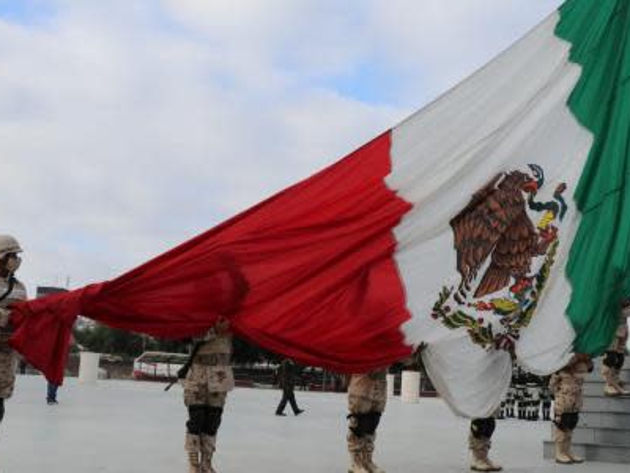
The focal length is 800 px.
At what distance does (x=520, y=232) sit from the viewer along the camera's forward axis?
7332 millimetres

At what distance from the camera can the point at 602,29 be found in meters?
8.04

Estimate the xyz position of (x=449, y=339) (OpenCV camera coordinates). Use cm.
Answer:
(117, 90, 690)

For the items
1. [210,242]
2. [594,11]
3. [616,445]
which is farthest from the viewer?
[616,445]

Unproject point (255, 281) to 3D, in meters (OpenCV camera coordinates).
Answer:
(-0.48, 0.37, 6.51)

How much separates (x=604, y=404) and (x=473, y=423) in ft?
8.89

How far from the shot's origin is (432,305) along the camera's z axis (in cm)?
694

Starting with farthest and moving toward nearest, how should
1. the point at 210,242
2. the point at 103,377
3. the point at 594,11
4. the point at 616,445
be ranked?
1. the point at 103,377
2. the point at 616,445
3. the point at 594,11
4. the point at 210,242

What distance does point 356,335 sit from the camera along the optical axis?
6538 millimetres

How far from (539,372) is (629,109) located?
116 inches

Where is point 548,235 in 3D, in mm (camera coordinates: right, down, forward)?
(2221, -7, 7473)

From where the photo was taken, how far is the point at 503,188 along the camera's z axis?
7306mm

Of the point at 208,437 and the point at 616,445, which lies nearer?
the point at 208,437

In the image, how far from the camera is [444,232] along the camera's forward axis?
23.3 feet

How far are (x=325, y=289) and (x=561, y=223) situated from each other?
255cm

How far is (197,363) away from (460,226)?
270 cm

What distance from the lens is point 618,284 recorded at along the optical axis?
25.5 feet

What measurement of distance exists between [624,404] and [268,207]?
613 cm

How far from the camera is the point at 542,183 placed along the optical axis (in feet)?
24.7

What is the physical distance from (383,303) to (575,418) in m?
4.13

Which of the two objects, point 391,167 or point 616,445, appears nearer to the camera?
point 391,167

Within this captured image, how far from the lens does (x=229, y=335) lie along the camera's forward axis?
732 cm
